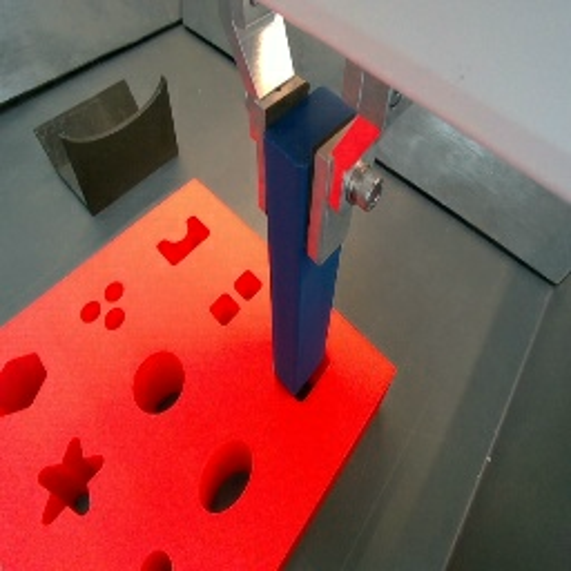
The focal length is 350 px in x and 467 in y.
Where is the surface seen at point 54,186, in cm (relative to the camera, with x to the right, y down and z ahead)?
(-26.4, -9.0, 40.7)

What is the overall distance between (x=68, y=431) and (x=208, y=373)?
9.2 centimetres

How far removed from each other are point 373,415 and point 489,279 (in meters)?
0.19

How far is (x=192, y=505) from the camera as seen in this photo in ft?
0.67

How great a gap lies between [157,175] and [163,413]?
26.2 cm

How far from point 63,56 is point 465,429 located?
0.62 m

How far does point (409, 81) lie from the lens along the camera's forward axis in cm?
7.0

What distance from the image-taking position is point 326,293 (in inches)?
7.25

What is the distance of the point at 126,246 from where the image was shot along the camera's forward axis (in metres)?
0.29

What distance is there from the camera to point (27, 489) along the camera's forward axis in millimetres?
205

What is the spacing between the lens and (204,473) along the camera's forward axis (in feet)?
0.70

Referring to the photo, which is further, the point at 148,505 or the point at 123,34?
the point at 123,34

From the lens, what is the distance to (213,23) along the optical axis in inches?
22.28

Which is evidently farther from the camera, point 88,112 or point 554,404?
point 88,112

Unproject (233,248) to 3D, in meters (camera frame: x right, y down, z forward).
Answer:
(-0.039, -0.025, 0.298)

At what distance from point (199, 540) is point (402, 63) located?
7.90 inches

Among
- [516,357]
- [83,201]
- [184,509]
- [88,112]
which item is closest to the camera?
[184,509]

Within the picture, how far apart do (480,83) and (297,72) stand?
1.583 feet

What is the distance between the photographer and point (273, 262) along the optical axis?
163 millimetres

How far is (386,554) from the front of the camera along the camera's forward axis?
0.24 metres

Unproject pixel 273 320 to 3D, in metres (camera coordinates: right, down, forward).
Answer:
(-0.003, 0.014, 0.197)

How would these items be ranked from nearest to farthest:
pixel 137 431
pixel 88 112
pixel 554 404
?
pixel 137 431 → pixel 554 404 → pixel 88 112

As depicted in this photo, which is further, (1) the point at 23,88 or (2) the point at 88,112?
(1) the point at 23,88
